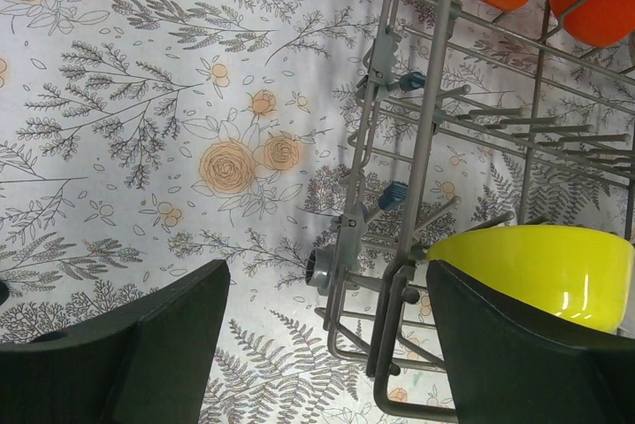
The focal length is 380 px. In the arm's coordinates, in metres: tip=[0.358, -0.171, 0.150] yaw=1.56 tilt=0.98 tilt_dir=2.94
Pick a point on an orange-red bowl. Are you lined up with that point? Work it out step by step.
Orange-red bowl: pixel (605, 19)
Where the gripper would land, going straight down: (281, 254)
Gap right in the picture ≈ 0.208 m
Gap up in the picture ≈ 0.162 m
Picture right, in the arm's axes = (cos(yaw), sin(yaw)) = (cos(1.56), sin(1.56)) = (0.011, 1.000)
Picture up, in the arm's axes = (-sin(yaw), cos(yaw)) = (-1.000, 0.011)
Move = gap right * picture right + gap up * picture up = 0.208 * (0.011, 1.000) + 0.162 * (-1.000, 0.011) = (-0.160, 0.210) m
Goal = tip + move = (0.358, -0.171) + (-0.160, 0.210) = (0.198, 0.039) m
Length of the move = sqrt((-0.160)^2 + 0.210^2) = 0.264 m
Lined up (within 0.02 m)? 0.264 >= 0.02, so no
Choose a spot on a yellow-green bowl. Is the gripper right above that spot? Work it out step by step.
Yellow-green bowl: pixel (558, 266)
Where the gripper would land, going straight down: (281, 254)
Gap right in the picture ≈ 0.113 m
Gap up in the picture ≈ -0.003 m
Picture right, in the arm's axes = (cos(yaw), sin(yaw)) = (cos(1.56), sin(1.56)) = (0.011, 1.000)
Picture up, in the arm's axes = (-sin(yaw), cos(yaw)) = (-1.000, 0.011)
Move = gap right * picture right + gap up * picture up = 0.113 * (0.011, 1.000) + (-0.003) * (-1.000, 0.011) = (0.004, 0.113) m
Goal = tip + move = (0.358, -0.171) + (0.004, 0.113) = (0.362, -0.058) m
Length of the move = sqrt(0.004^2 + 0.113^2) = 0.113 m
Lined up (within 0.02 m)? 0.113 >= 0.02, so no
